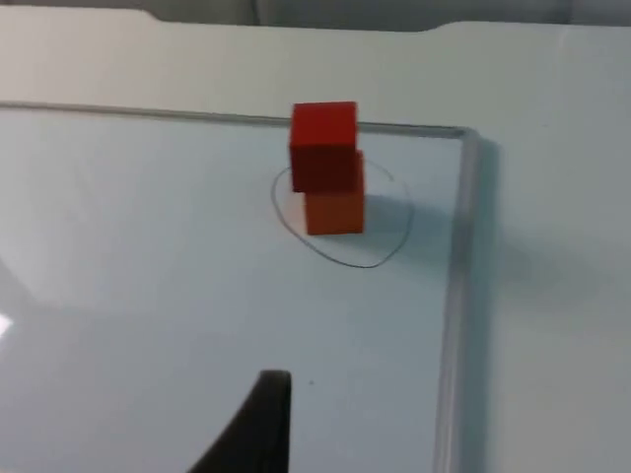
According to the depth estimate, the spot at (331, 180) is 455 millimeters from the camera.
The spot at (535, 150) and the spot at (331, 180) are 224 millimeters apart.
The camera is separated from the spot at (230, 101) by 661 millimeters.
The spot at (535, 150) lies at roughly 562 millimeters from the camera.
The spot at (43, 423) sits 415 millimeters from the camera.
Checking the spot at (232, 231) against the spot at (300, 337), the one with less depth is the spot at (300, 337).
